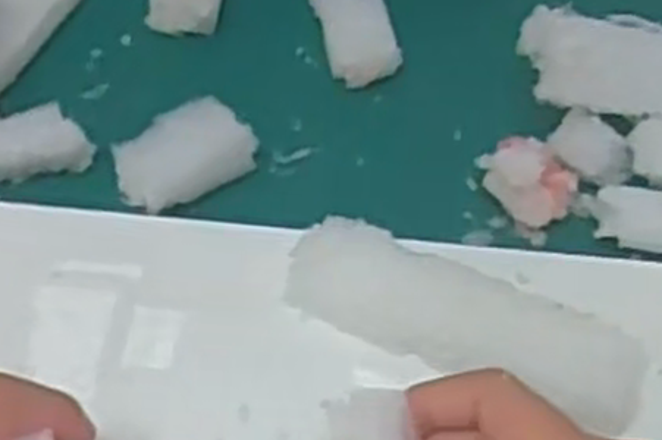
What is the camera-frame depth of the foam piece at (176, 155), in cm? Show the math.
Edge pixels: (119, 191), (250, 126)
Physical span across the line of sight ≈ 5.7 cm
Span in the image = √((250 - 119)² + (191 - 126)²) = 146 px
Focal length ≈ 1170 px
Depth = focal length · physical span / span in the image = 1170 · 5.7 / 146 = 45.7 cm
